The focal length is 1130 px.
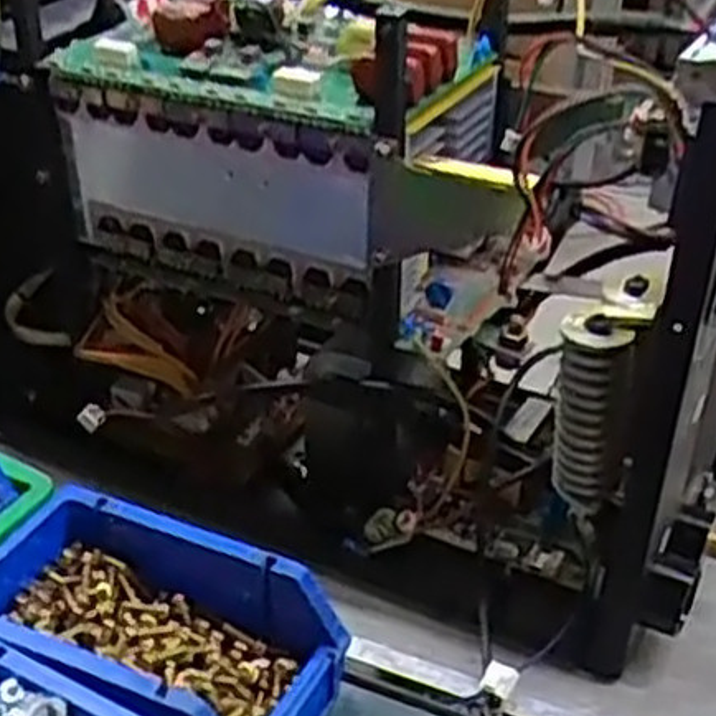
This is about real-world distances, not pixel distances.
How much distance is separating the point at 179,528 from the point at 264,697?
88 mm

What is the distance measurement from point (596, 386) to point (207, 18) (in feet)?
0.926

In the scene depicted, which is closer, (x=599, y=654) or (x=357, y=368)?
(x=599, y=654)

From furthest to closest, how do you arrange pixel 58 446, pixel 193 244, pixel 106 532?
1. pixel 58 446
2. pixel 193 244
3. pixel 106 532

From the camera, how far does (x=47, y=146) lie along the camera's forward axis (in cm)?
64.4

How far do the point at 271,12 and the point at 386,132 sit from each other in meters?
0.112

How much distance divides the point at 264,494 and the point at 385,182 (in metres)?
0.221

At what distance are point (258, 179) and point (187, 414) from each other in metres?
0.175

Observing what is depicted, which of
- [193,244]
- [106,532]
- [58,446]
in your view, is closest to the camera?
[106,532]

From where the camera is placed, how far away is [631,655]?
564 millimetres

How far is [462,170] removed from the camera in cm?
52.6

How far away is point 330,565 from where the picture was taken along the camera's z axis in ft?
2.083

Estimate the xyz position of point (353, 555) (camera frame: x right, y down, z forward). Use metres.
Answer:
(-0.002, 0.111, 0.628)

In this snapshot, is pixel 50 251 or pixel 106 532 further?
pixel 50 251

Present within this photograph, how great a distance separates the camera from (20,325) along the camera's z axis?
72.5 cm

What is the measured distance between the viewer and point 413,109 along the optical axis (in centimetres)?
54.9

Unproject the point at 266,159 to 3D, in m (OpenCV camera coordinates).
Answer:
(-0.047, -0.100, 0.579)

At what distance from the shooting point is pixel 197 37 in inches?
23.73

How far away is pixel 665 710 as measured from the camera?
0.553 m

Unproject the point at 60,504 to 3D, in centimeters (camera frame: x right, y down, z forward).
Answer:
(-14.7, 7.2, 54.8)

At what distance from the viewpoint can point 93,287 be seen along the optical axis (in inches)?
27.61

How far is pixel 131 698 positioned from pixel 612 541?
0.255 meters

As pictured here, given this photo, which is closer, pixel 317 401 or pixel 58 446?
pixel 317 401
